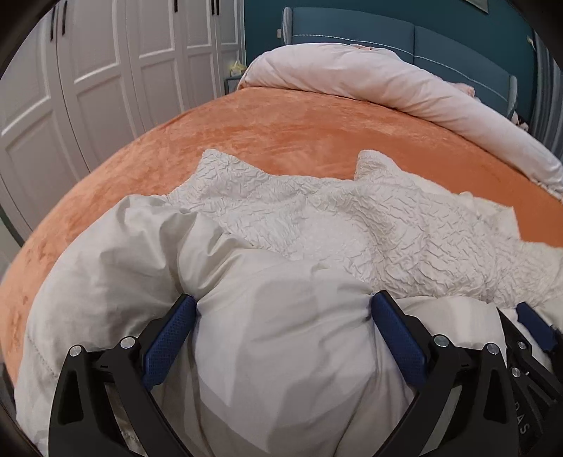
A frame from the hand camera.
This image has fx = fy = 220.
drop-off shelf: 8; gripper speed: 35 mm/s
Q1. How far from the camera would you say the surface at (304, 163) is? Report lengths in cm. Leave out the unit.
A1. 28.7

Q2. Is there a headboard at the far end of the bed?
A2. Yes, there is.

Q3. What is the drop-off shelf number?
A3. Shelf 8

Q4. what is distance of the surface at (295, 295) to the camera
Report lengths in cm. Leave out the unit.
A4. 10.1

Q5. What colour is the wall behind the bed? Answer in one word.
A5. Teal

Q6. the depth at the orange bedspread located at (281, 133)? Report lengths in cm. Leave out the unit.
A6. 36.5

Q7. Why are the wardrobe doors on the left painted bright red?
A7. The wardrobe doors aren't red; they are a pale grey or white.

Q8. How far is the surface at (413, 274) from where the picture was taken? Report lengths in cm. Leave out the unit.
A8. 11.6

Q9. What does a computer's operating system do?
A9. It manages the computer's hardware and lets other programs run on it.

